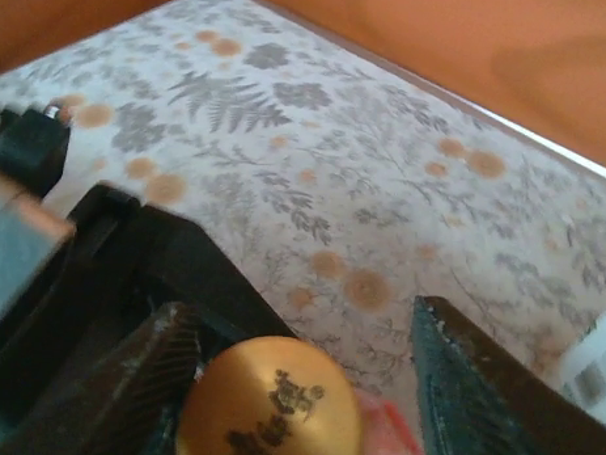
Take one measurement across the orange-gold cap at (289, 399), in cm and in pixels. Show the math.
Actual size: about 2.6 cm
Edges: (186, 399), (356, 399)
Size in pixels = 356 - 186 = 170 px
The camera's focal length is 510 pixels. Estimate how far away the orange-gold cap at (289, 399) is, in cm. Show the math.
Distance = focal length * actual size / size in pixels = 510 * 2.6 / 170 = 7.8 cm
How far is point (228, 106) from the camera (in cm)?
59.0
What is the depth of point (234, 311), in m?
0.134
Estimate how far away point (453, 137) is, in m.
0.561
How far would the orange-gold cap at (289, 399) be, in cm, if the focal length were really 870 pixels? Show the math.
Distance = focal length * actual size / size in pixels = 870 * 2.6 / 170 = 13.3 cm
